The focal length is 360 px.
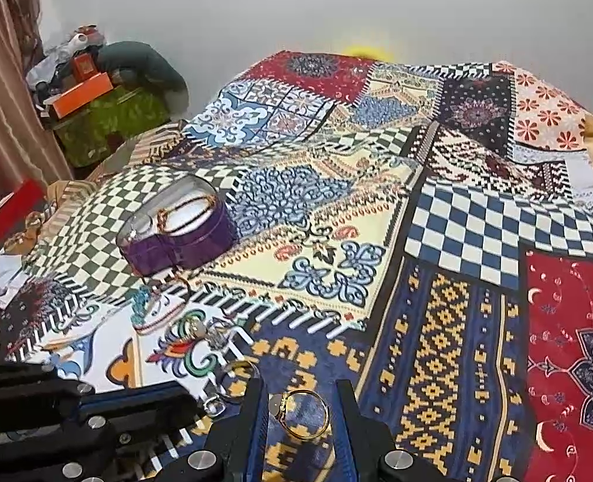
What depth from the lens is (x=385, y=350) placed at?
17.1 cm

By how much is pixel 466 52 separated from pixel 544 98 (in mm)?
805

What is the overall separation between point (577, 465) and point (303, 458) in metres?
0.13

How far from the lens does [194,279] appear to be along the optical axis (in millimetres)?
226

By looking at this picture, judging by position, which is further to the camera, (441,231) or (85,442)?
(441,231)

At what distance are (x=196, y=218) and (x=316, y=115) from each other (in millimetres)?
391

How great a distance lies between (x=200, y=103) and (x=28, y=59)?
3.731 ft

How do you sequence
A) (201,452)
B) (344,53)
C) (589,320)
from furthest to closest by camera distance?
1. (344,53)
2. (589,320)
3. (201,452)

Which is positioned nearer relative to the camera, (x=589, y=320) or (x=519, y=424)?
(x=519, y=424)

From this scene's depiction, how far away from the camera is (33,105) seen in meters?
1.42

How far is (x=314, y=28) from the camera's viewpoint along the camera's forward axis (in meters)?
1.29

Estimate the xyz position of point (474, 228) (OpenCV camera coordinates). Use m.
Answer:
(0.131, -0.013, 0.246)

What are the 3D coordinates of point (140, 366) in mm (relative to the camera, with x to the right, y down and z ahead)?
(-86, 66, 176)

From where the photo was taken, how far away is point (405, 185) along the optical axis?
0.27 meters

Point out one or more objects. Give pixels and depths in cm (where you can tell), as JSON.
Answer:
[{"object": "side stand", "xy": [94, 97], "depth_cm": 134.8}, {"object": "bedspread", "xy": [446, 360], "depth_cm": 17.4}, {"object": "thin gold ring", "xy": [305, 414]}]

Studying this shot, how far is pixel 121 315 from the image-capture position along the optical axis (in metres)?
0.21

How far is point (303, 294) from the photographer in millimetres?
200

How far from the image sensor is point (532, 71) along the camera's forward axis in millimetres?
1043
